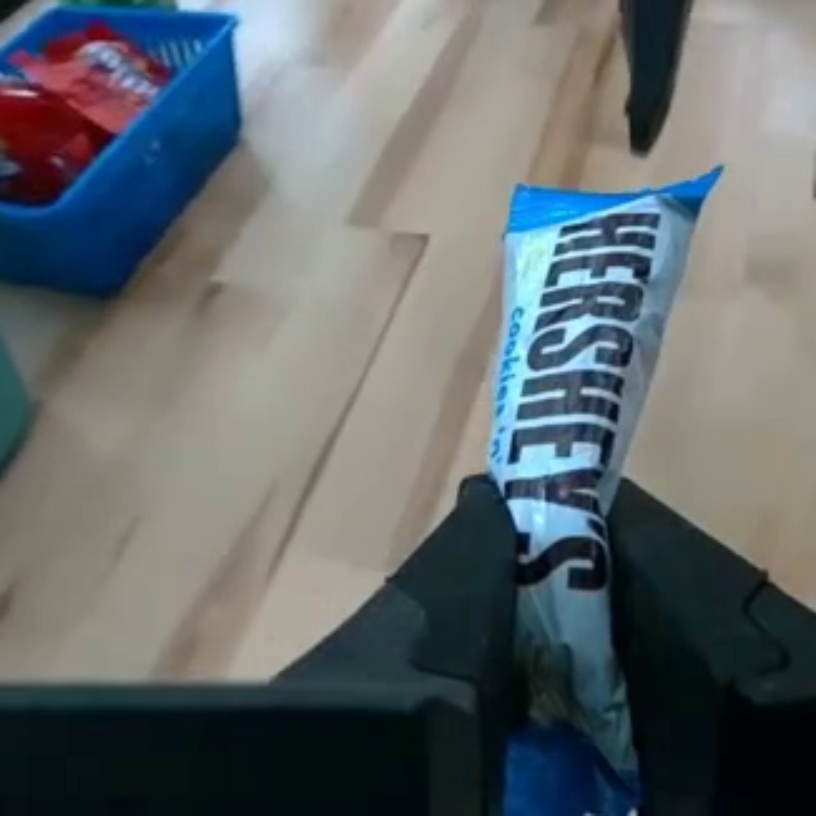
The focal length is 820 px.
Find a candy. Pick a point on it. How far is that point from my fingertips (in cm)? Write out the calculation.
Where the fingertips would meet: pixel (552, 514), depth ≈ 11.0 cm
Candy: pixel (596, 247), depth ≈ 10.7 cm
Forward = object depth − fingertip depth = 10.7 − 11.0 = -0.3 cm
Right of the fingertips ≈ 0.6 cm
Down from the fingertips ≈ -3.5 cm
Distance = √(forward² + right² + down²) = √((-0.3)² + 0.6² + (-3.5)²) = 3.6 cm
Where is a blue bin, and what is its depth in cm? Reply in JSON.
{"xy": [71, 247], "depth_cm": 31.8}
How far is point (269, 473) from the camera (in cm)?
28.1
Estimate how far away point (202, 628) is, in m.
0.246
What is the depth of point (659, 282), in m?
0.104
